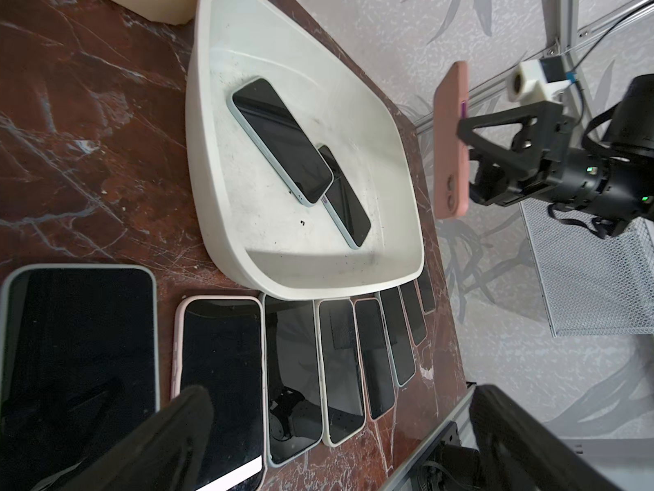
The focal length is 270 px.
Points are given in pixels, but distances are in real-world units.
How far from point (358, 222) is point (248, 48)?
24.9 cm

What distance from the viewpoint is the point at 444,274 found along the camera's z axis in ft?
2.39

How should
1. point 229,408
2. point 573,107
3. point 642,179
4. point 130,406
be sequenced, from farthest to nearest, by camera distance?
point 573,107
point 642,179
point 229,408
point 130,406

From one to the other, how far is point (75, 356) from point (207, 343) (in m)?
0.08

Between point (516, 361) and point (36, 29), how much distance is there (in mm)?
921

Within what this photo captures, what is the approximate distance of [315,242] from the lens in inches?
14.00

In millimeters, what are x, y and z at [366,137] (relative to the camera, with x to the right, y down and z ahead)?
(72, -181, 487)

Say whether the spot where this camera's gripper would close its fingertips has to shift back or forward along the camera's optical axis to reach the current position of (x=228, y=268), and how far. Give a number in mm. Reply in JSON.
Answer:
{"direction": "forward", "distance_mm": 125}

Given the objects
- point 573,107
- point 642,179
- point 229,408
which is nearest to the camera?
point 229,408

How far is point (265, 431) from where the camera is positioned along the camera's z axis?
0.805 ft

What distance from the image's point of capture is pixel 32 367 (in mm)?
161

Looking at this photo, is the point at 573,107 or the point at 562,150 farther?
the point at 573,107

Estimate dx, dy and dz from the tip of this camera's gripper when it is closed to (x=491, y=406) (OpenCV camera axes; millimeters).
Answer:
(45, -4, -14)

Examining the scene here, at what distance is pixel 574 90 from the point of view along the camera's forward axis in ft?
2.03

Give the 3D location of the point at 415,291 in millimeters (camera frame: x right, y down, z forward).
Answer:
(181, 87, 550)

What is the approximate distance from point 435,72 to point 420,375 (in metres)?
0.68

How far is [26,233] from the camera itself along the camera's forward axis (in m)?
0.18

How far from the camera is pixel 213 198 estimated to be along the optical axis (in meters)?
0.19

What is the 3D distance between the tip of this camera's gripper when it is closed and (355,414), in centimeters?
28.1

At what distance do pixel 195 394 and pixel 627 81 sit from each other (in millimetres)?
948

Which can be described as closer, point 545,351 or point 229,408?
point 229,408

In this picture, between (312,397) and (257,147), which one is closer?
(312,397)

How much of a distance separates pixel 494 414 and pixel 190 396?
9.3cm

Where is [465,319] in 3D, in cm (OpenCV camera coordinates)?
(39.0, 19.4, 75.4)

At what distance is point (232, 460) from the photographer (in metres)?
0.22

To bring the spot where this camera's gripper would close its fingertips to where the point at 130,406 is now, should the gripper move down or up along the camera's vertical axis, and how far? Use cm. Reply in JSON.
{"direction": "down", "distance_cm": 4.8}

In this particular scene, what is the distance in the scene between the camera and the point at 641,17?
572mm
